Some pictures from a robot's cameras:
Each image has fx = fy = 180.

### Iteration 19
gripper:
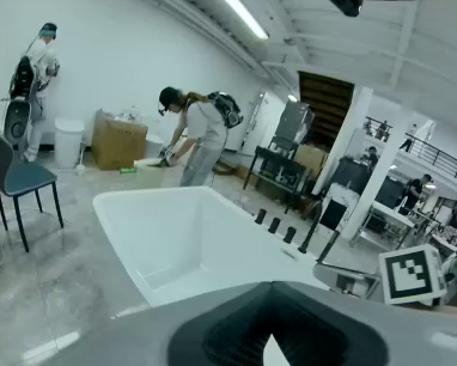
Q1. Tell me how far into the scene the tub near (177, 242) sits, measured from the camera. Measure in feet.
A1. 3.6 feet.

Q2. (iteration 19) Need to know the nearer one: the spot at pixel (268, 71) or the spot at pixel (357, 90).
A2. The spot at pixel (357, 90).


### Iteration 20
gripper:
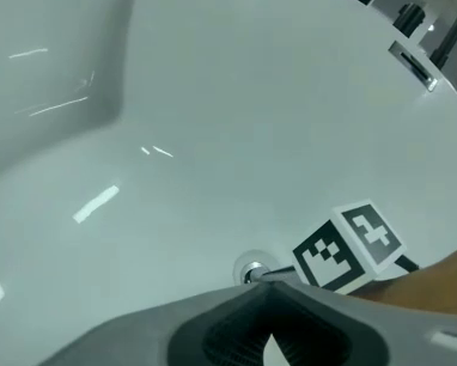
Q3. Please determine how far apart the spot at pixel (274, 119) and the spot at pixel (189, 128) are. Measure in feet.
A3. 0.6 feet.


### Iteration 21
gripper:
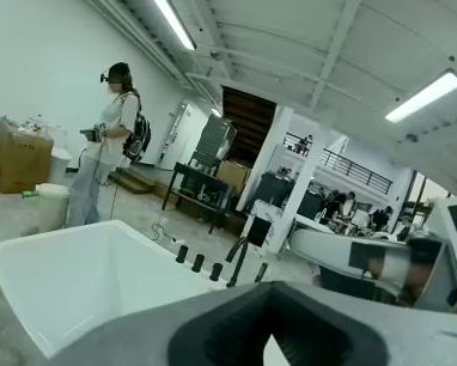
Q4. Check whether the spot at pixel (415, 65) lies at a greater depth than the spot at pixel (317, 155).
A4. No.

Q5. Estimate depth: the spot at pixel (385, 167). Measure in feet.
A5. 18.0 feet.

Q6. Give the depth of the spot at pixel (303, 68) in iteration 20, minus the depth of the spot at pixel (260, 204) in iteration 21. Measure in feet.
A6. -7.9 feet.

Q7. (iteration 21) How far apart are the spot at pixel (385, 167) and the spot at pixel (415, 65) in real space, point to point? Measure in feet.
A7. 20.2 feet.

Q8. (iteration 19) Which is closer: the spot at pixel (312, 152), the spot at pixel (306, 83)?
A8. The spot at pixel (312, 152).

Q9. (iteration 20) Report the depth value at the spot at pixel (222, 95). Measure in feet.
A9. 1.2 feet.

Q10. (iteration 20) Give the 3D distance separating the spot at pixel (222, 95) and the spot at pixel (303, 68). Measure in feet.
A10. 0.5 feet.

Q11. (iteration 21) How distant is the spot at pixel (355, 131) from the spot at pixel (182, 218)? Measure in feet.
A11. 11.9 feet.

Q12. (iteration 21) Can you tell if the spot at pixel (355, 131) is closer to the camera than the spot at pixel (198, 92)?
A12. Yes.

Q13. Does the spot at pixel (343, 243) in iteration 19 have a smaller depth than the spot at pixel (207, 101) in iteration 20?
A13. No.

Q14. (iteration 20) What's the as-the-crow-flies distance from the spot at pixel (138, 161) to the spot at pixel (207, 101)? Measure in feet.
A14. 0.7 feet.

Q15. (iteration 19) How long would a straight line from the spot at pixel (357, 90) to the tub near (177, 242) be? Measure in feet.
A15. 13.1 feet.

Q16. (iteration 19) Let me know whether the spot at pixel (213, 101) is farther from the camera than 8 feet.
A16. No.

